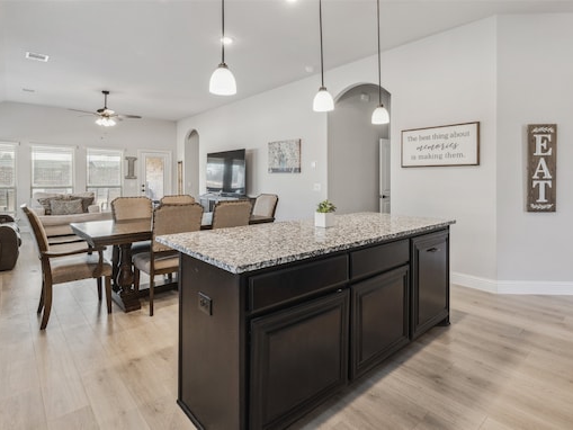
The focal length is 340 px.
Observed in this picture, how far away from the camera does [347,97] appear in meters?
5.53

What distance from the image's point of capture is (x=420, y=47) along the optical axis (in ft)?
13.6

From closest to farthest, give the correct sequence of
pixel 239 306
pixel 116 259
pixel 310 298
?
pixel 239 306
pixel 310 298
pixel 116 259

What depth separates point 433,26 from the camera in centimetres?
381

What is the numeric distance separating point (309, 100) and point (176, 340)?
4.22m

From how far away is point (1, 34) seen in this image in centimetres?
390

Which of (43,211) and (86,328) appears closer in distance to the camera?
(86,328)

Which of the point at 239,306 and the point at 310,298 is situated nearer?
the point at 239,306

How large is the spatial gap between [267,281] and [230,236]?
2.06 ft

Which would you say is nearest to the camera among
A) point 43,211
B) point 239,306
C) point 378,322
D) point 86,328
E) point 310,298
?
point 239,306

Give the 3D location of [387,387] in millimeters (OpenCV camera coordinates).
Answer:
(595, 1017, 2039)

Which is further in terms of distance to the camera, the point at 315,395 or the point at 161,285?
the point at 161,285

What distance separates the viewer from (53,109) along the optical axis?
800 centimetres

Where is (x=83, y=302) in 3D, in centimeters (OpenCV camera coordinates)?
(-201, 87, 339)

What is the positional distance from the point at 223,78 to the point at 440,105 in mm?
2812

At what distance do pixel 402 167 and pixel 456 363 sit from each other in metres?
2.67

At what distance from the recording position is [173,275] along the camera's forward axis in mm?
4455

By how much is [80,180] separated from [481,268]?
8704mm

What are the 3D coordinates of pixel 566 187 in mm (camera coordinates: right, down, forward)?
(2866, -283, 3574)

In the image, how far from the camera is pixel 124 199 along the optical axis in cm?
397

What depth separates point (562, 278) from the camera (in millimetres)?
3656

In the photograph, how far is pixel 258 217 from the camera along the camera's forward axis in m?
4.57

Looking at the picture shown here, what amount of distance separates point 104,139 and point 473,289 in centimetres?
874
